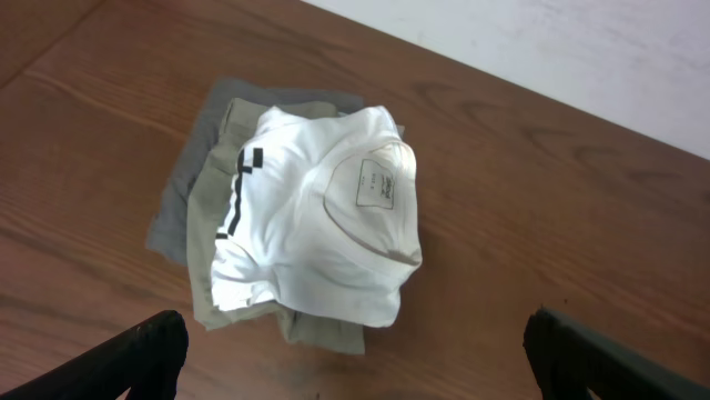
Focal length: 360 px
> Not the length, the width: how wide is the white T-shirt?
Looks like 18.9 cm.
